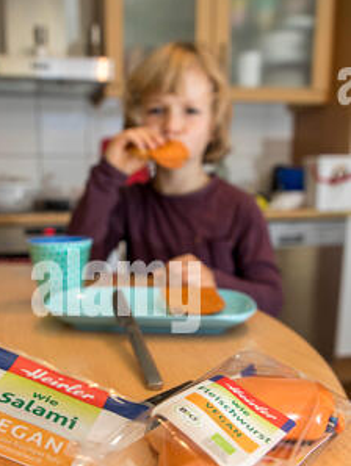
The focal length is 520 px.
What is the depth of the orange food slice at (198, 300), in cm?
66.0
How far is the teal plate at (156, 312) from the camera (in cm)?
64.8
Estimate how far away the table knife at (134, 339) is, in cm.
57.3
